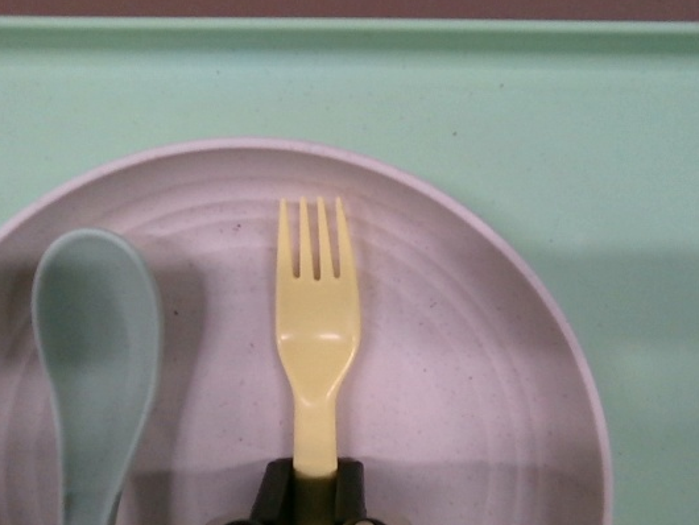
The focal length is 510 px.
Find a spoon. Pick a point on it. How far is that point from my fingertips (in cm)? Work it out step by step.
Where the fingertips would meet: at (315, 490), depth ≈ 16.4 cm
Spoon: at (95, 342), depth ≈ 14.8 cm
Forward = object depth - fingertip depth = 14.8 - 16.4 = -1.6 cm
Right of the fingertips ≈ -6.3 cm
Down from the fingertips ≈ -4.9 cm
Straight-line distance = √(forward² + right² + down²) = √((-1.6)² + (-6.3)² + (-4.9)²) = 8.1 cm
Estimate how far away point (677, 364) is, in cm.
16.4
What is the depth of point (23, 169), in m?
0.16
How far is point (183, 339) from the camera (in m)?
0.16
